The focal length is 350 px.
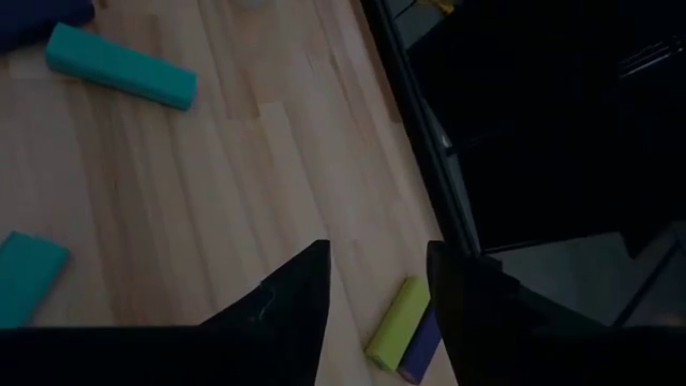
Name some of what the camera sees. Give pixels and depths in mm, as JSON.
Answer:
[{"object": "black frame rail", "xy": [413, 129], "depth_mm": 353}, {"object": "yellow-green block", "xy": [394, 322], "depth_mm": 267}]

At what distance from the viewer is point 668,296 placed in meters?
3.006

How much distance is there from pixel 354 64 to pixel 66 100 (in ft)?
0.765

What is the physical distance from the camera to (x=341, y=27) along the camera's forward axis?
0.344 m

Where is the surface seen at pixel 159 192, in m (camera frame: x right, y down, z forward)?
(-0.113, -0.002, 0.210)

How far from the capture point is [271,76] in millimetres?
280

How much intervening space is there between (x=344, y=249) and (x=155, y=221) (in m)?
0.135

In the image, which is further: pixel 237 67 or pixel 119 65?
pixel 237 67

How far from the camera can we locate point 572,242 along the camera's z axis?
2306 millimetres

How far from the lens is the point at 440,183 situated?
0.341 metres

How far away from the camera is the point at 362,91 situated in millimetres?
336

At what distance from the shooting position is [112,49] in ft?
0.667

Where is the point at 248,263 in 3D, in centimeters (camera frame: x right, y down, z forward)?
(-6.4, 4.4, 23.0)

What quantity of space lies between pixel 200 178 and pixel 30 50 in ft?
0.370

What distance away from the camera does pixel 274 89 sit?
27.9 cm

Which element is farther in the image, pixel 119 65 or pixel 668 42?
pixel 668 42

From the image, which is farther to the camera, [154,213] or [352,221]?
[352,221]

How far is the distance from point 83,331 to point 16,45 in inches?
9.26
